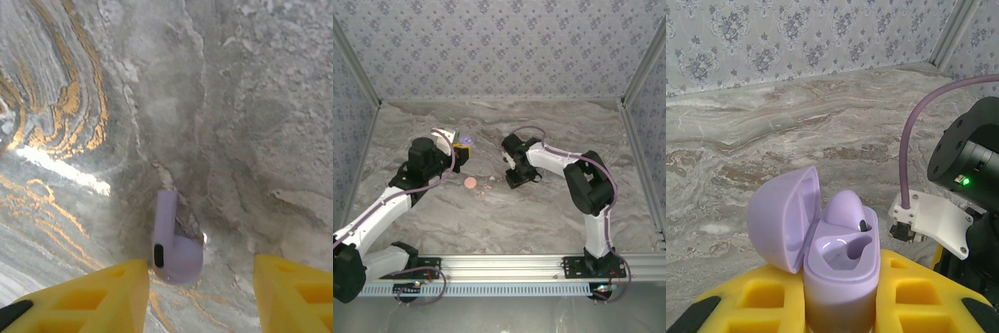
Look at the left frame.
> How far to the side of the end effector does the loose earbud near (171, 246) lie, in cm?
1 centimetre left
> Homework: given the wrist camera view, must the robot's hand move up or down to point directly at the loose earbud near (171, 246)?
Up
